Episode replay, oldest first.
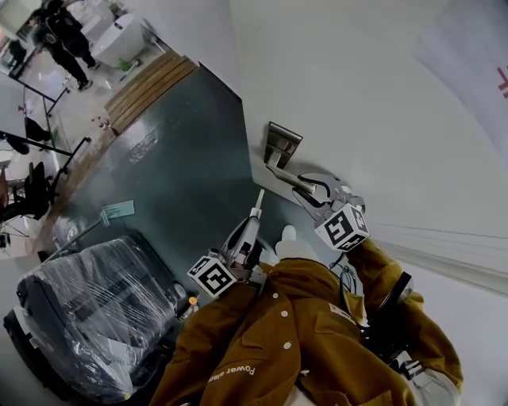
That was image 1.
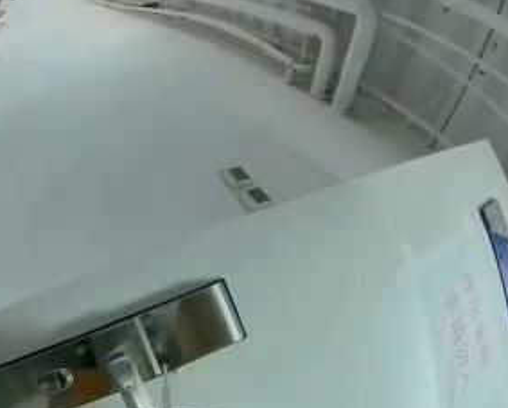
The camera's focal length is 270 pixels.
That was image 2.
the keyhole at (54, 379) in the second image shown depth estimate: 17.2 cm
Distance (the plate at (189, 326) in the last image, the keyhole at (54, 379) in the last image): 15.2 cm
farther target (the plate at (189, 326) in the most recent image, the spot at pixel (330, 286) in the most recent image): the spot at pixel (330, 286) in the most recent image
